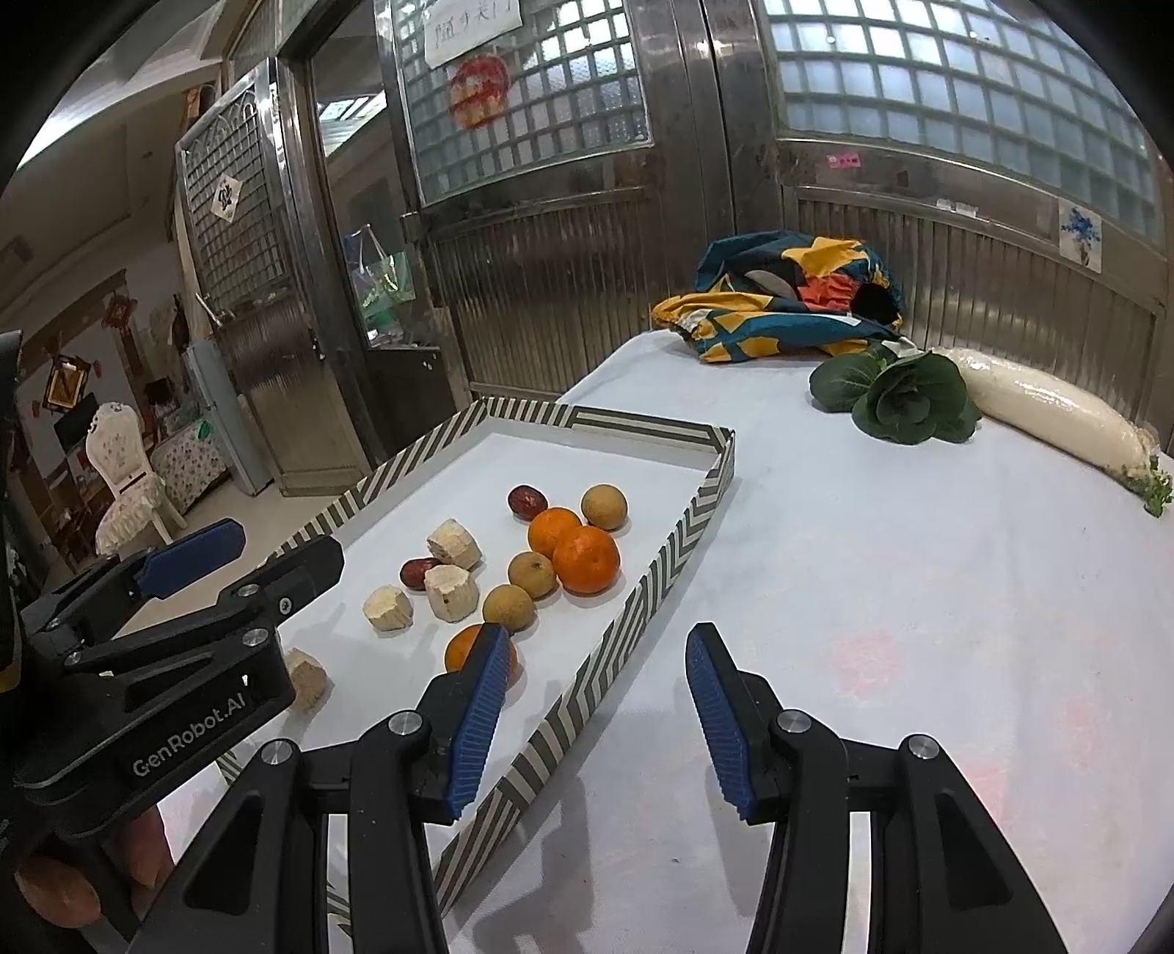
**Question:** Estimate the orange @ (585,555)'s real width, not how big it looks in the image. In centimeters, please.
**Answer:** Approximately 3.3 cm

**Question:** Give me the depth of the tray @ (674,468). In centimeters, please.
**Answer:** Approximately 31.0 cm

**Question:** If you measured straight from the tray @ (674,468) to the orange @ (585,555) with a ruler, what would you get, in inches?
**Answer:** Approximately 4.7 in

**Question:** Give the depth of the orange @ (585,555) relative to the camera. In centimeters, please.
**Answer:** Approximately 22.0 cm

